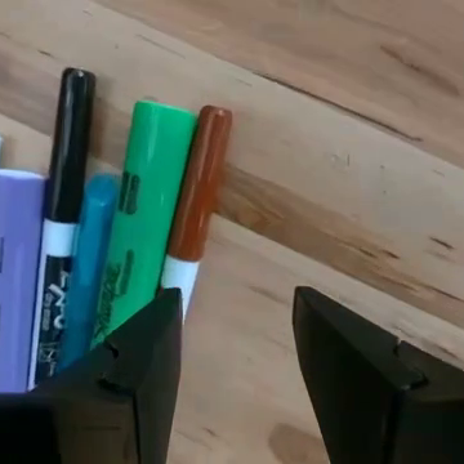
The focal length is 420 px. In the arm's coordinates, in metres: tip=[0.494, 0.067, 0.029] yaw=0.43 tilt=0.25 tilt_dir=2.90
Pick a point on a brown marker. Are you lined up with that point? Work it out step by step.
Brown marker: at (197, 193)
Where the gripper would land: (252, 271)
Error right in the picture ≈ -0.016 m
Error up in the picture ≈ 0.026 m
Picture right, in the arm's axes = (cos(yaw), sin(yaw)) = (cos(0.43), sin(0.43)) = (0.909, 0.417)
Picture up, in the arm's axes = (-sin(yaw), cos(yaw)) = (-0.417, 0.909)
Move = error right · picture right + error up · picture up = -0.016 · (0.909, 0.417) + 0.026 · (-0.417, 0.909) = (-0.025, 0.017) m
New position = tip + move = (0.494, 0.067) + (-0.025, 0.017) = (0.469, 0.084) m
Length of the move = √((-0.025)² + 0.017²) = 0.030 m
Lined up (within 0.02 m)? 0.030 ≥ 0.02, so no
